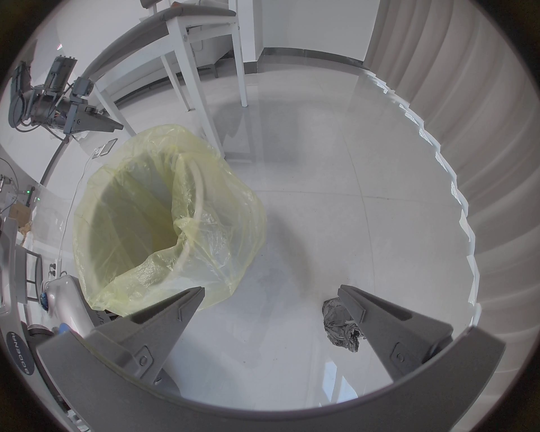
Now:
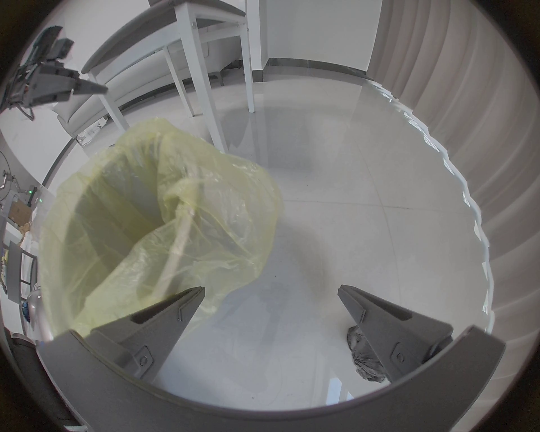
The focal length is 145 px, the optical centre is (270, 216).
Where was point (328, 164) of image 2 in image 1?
[314, 158]
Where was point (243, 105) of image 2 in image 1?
[237, 99]
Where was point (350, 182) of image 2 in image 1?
[333, 174]
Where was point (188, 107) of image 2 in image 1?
[183, 101]
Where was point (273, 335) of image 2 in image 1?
[261, 304]
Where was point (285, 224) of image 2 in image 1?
[272, 212]
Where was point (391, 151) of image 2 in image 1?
[378, 144]
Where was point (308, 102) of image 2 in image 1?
[301, 94]
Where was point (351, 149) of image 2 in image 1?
[338, 142]
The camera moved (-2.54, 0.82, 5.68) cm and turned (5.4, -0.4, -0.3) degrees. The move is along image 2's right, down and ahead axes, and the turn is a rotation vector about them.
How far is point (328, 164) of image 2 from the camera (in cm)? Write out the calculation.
Same point in image 1: (314, 158)
Lens distortion: too large to triangulate
Depth ≈ 40.4 cm
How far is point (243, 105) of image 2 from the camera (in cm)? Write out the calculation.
Same point in image 1: (237, 99)
Lens distortion: too large to triangulate
Depth ≈ 62.0 cm
